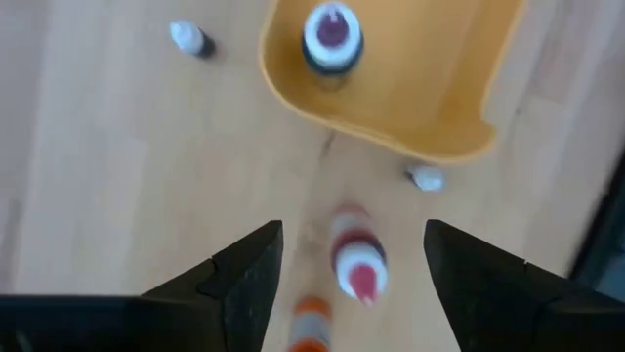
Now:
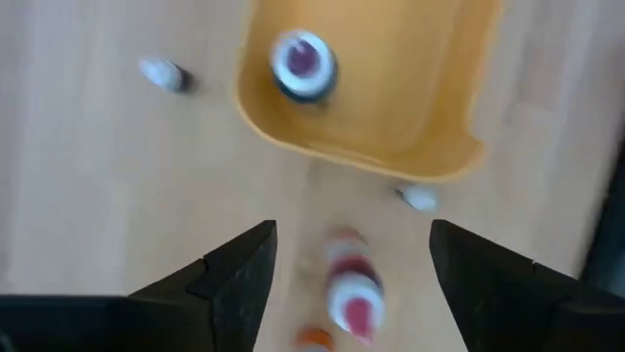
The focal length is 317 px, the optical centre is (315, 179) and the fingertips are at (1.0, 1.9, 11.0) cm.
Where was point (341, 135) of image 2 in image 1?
[357, 110]
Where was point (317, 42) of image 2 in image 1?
[350, 15]
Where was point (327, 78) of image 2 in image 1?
[353, 53]
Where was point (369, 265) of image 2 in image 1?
[374, 237]
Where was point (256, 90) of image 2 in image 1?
[280, 59]
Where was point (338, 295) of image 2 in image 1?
[343, 263]
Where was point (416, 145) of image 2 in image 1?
[428, 126]
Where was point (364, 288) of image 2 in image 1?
[370, 257]
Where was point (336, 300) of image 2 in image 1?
[341, 268]
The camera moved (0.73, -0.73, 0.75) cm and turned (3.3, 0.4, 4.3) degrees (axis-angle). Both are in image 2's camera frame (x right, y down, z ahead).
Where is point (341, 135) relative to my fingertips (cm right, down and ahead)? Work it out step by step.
Same point in image 1: (357, 110)
Lens distortion: small
With the camera's turn undone = (357, 110) rotated by (-3.3, -0.4, -4.3) degrees = (350, 126)
Shift in x = 350 - 341 = 9 px, too small to triangulate
Estimated depth ≈ 24.6 cm
Right of the camera = (x - centre x) × depth / focal length = (341 - 315) × 24.6 / 317 = 2.0 cm
Down from the camera = (y - centre y) × depth / focal length = (135 - 179) × 24.6 / 317 = -3.4 cm
From the fingertips = (right, down, depth) - fingertips = (2.0, -3.4, 24.6) - (1.0, 1.9, 11.0) = (1.0, -5.3, 13.6) cm
Is that point where the fingertips would close? no
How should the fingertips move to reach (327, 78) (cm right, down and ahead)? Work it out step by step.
Same point in image 1: (353, 53)
Lens distortion: small
With the camera's turn undone = (353, 53) rotated by (-3.3, -0.4, -4.3) degrees = (341, 71)
Shift in x = 341 - 327 = 14 px
Pixels from centre = 341 - 315 = 26 px
Depth = (focal length × move right - pixels from centre × move ahead) / shift = (317 × 0.73 - 26 × 0.75) / 14 = (231.41 - 19.5) / 14 = 211.91 / 14 = 15.1 cm
Right of the camera = (x - centre x) × depth / focal length = (327 - 315) × 15.1 / 317 = 0.6 cm
Down from the camera = (y - centre y) × depth / focal length = (78 - 179) × 15.1 / 317 = -4.8 cm
From the fingertips = (right, down, depth) - fingertips = (0.6, -4.8, 15.1) - (1.0, 1.9, 11.0) = (-0.4, -6.7, 4.1) cm
Is that point where the fingertips would close? no
